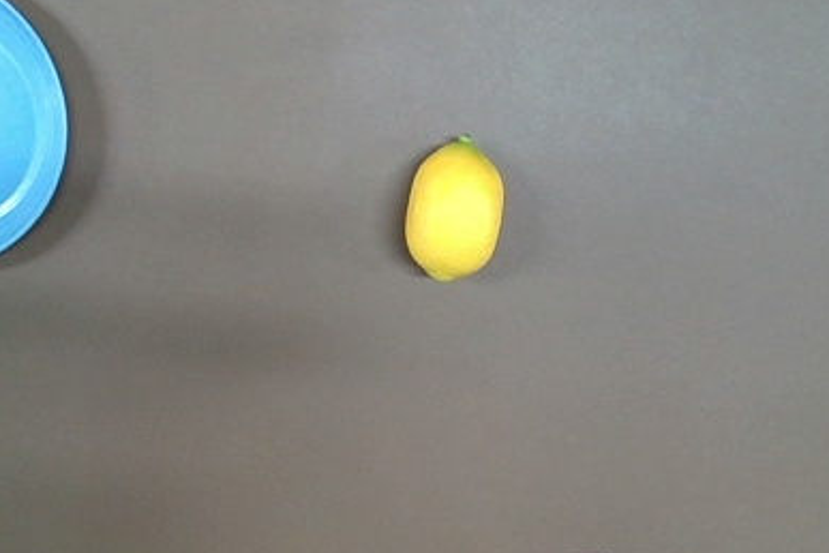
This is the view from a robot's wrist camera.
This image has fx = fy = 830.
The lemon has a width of 57 mm.
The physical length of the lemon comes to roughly 94 mm.
